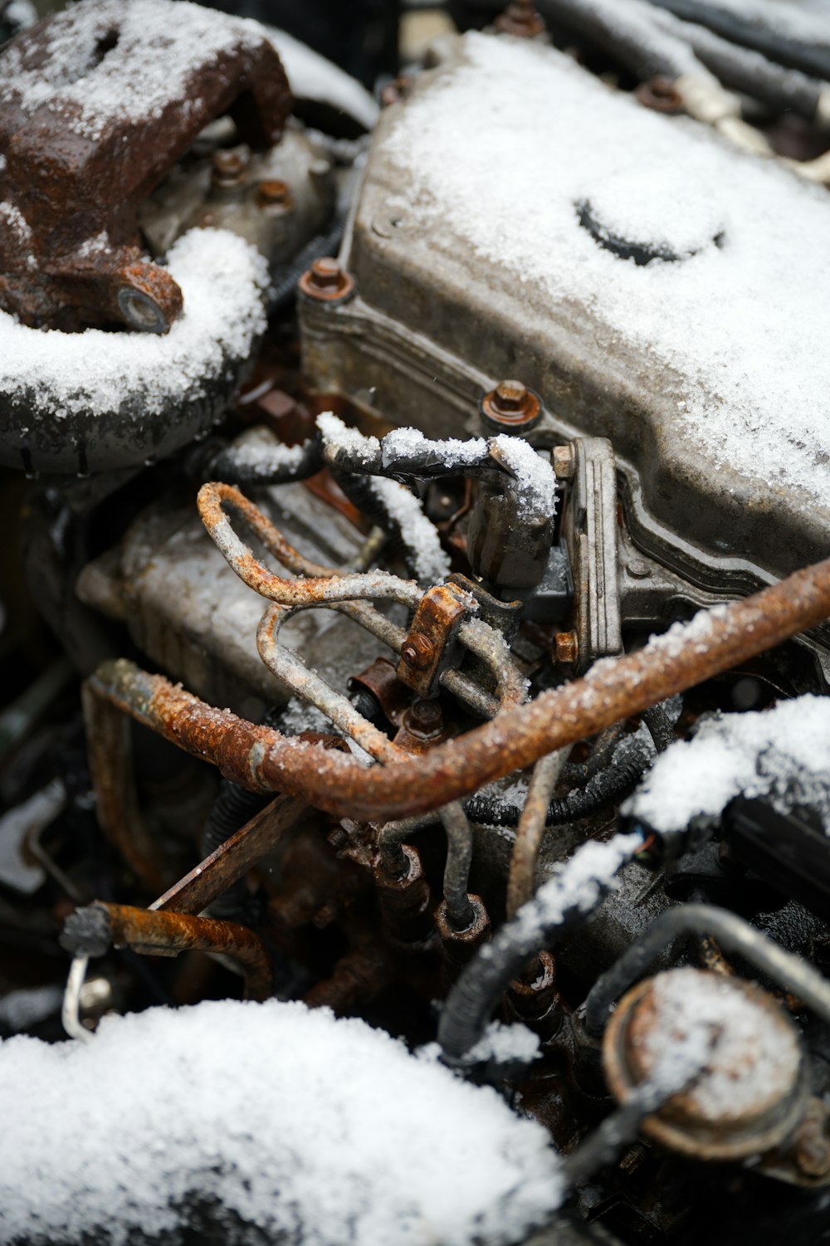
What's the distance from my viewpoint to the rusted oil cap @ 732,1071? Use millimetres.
501
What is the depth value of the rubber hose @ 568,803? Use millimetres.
668
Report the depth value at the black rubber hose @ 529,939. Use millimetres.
538
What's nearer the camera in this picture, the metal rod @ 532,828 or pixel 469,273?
metal rod @ 532,828
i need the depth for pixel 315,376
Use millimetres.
859
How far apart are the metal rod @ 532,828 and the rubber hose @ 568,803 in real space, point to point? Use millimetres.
85
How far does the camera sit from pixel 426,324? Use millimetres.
793
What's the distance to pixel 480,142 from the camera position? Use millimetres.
844
